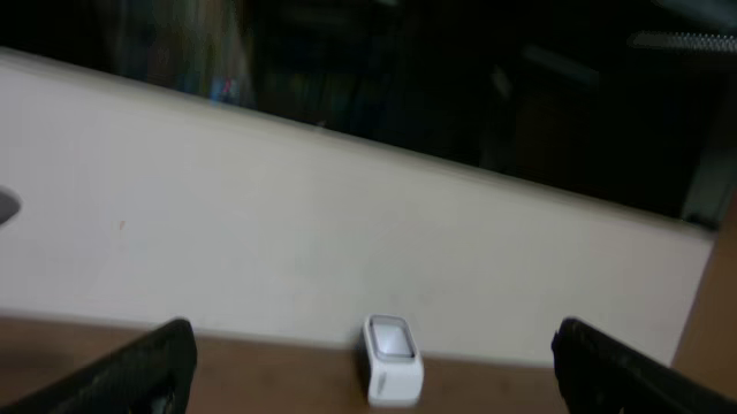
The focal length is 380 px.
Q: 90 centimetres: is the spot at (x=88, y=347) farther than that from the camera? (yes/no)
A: No
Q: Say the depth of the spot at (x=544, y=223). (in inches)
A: About 29.8 inches
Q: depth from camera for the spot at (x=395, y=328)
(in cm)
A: About 63.9 centimetres
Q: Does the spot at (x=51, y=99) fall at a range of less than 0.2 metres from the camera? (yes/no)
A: No
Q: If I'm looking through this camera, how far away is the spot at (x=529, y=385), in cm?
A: About 72.8 centimetres
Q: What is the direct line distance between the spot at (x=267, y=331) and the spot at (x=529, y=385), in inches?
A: About 20.2 inches
